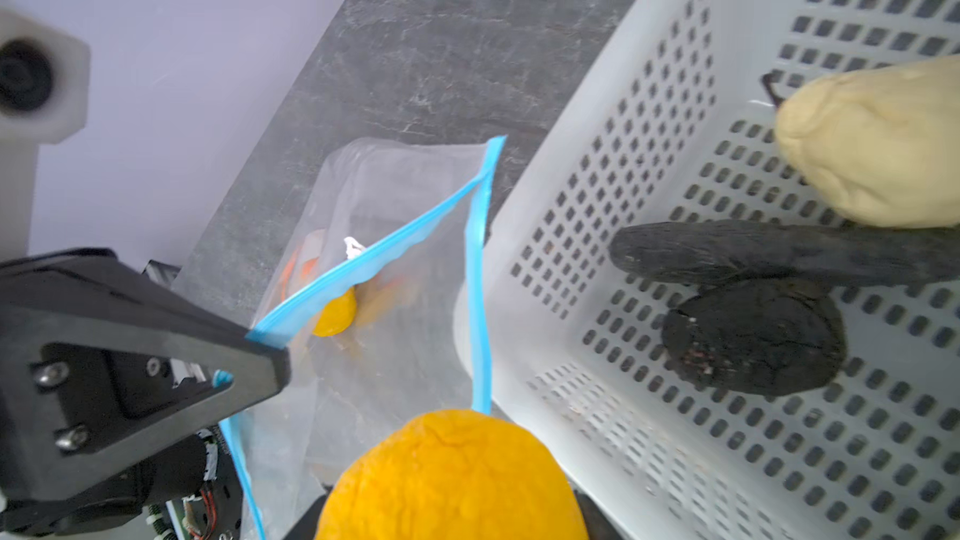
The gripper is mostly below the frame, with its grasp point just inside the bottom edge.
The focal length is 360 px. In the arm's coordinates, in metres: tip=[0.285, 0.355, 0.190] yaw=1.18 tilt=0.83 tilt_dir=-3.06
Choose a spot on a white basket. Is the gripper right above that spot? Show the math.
White basket: at (790, 502)
Going straight down, the gripper lands at: (446, 515)
Offset right in the image ≈ 0.118 m
Offset up in the image ≈ -0.022 m, after correcting for the viewing angle (in raw pixels, the point is above the landing spot)
Image right, in the arm's axes = (cos(yaw), sin(yaw)) = (cos(1.18), sin(1.18)) = (0.381, 0.925)
Image up, in the arm's axes = (-sin(yaw), cos(yaw)) = (-0.925, 0.381)
Move = offset right · image right + offset up · image up = 0.118 · (0.381, 0.925) + (-0.022) · (-0.925, 0.381) = (0.065, 0.101) m
Goal = tip + move = (0.285, 0.355) + (0.065, 0.101) = (0.350, 0.456) m
Distance to move = √(0.065² + 0.101²) = 0.120 m
Lined up (within 0.02 m)? 0.120 ≥ 0.02, so no
